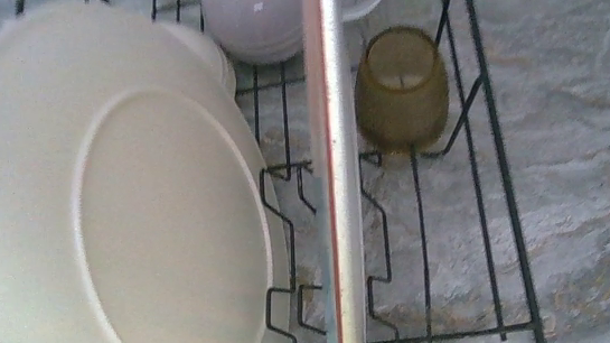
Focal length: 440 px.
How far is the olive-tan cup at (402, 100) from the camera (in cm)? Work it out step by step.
Actual size ~ 8.6 cm
Edges: (402, 25), (402, 151)
Size in pixels = 151 - 25 = 126 px
Depth = focal length * actual size / size in pixels = 440 * 8.6 / 126 = 30.0 cm
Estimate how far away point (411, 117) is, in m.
0.291
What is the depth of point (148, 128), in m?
0.222
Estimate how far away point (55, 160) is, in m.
0.167
